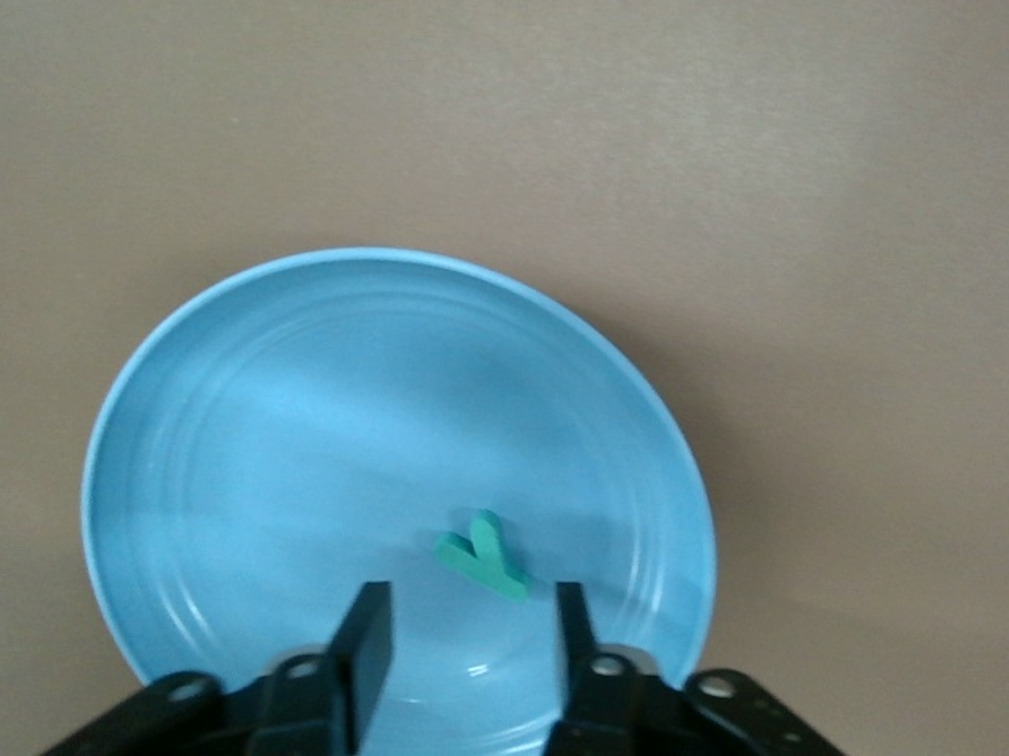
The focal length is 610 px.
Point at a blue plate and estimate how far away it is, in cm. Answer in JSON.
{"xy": [284, 410], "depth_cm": 19.6}
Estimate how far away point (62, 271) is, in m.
0.198
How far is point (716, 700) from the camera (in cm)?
10.3
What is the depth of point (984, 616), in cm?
20.2
